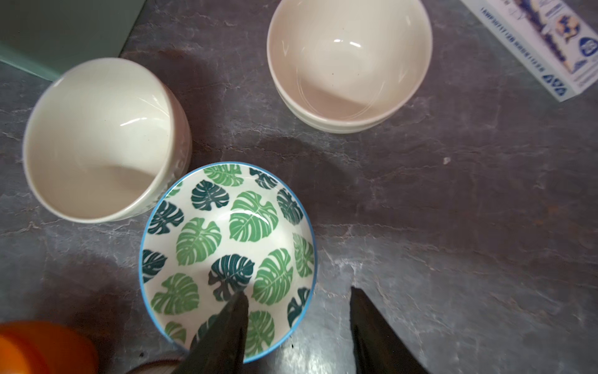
Question: How big is the gap between the gripper tips and the cream bowl near <349, 51> (cm)? Roughly is fine. Return JSON.
Answer: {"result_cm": 20}

Question: I need to center on the leaf bowl near <227, 239>. Shift left or right? Return JSON.
Answer: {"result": "left"}

Question: Before grasping the green organizer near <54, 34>, what lateral and vertical alignment move is needed (cm)? Roughly is fine. Return JSON. Use signs: + is right and up.
Answer: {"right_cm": -20, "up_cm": 11}

Question: What forward distance along the gripper's axis separates the fingertips from the green organizer (cm)? Roughly is fine. Return JSON.
Answer: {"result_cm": 14}

